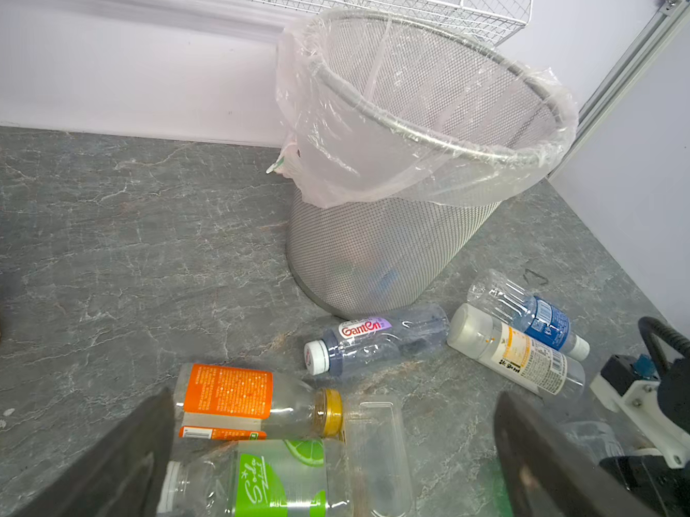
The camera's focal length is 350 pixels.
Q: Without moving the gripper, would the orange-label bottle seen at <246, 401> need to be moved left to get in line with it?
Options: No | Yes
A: No
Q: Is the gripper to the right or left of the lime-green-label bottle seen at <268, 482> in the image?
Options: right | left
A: right
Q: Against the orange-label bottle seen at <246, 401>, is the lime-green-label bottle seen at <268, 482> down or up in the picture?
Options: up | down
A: down
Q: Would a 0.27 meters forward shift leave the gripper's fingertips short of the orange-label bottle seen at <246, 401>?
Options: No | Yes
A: No
